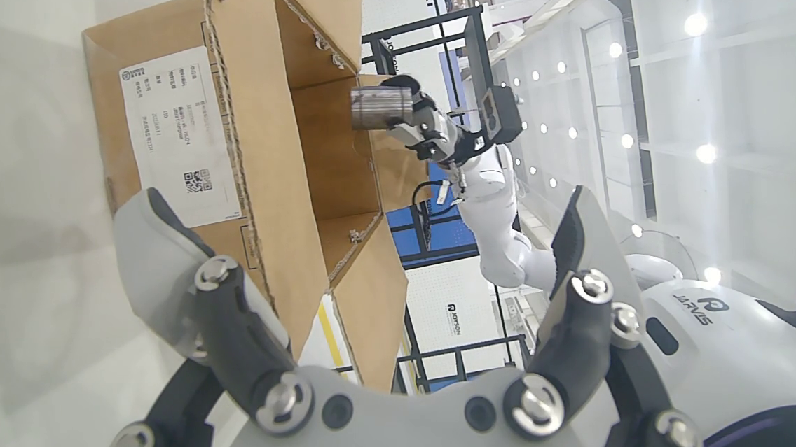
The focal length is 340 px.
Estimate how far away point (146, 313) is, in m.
0.072
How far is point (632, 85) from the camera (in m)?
4.818
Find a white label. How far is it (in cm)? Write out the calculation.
Location: (174, 117)
Edge pixels: (160, 57), (196, 226)
Apparent size = sqrt((196 - 160)**2 + (226 - 57)**2) = 173 px
True size ~ 12.8 cm
Distance = focal length * true size / apparent size = 340 * 12.8 / 173 = 25.2 cm
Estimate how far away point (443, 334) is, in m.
3.627
